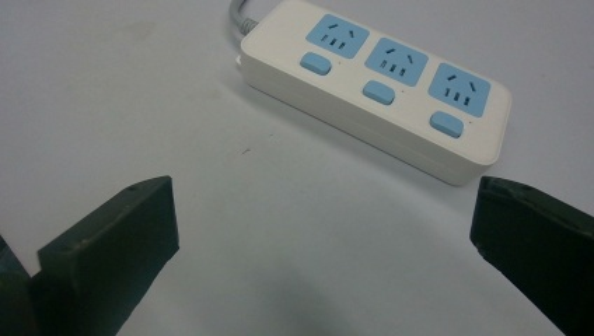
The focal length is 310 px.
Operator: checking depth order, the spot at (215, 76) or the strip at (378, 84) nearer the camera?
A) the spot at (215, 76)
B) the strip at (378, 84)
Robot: B
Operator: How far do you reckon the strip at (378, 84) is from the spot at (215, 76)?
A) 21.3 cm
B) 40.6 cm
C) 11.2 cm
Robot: C
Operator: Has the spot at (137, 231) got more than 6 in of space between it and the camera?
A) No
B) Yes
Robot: A
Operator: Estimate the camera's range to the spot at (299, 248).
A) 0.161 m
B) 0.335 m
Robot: A
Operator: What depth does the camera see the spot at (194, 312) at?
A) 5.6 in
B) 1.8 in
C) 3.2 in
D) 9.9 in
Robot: A
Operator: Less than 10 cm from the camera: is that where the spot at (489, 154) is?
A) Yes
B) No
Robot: B
